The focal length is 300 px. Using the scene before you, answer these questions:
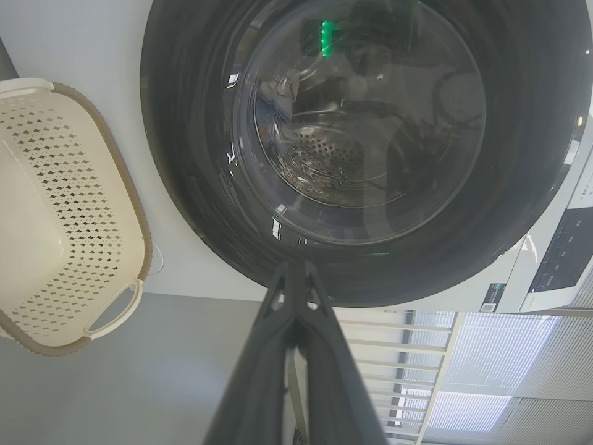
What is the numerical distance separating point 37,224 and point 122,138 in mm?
184

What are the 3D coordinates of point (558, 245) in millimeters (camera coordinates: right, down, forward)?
(322, 29, 359)

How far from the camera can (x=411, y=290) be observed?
38.9 centimetres

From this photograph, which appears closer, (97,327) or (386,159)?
(386,159)

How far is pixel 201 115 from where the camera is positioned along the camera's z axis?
1.090 feet

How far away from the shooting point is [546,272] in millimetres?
385

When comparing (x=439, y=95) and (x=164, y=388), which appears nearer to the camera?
(x=439, y=95)

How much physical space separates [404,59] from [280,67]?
136 millimetres

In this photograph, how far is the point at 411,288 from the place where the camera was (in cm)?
38.7

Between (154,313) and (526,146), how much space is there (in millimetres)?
722

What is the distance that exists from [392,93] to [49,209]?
0.499m

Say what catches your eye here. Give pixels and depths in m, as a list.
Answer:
- perforated steel drum (328,161): 0.392 m

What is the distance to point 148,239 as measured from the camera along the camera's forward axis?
46.8 cm

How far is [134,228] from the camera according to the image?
0.460 metres

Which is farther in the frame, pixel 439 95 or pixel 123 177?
pixel 123 177

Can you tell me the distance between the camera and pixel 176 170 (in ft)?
1.201

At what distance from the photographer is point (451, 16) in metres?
0.271

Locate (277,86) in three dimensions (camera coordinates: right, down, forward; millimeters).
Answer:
(-23, -159, 349)
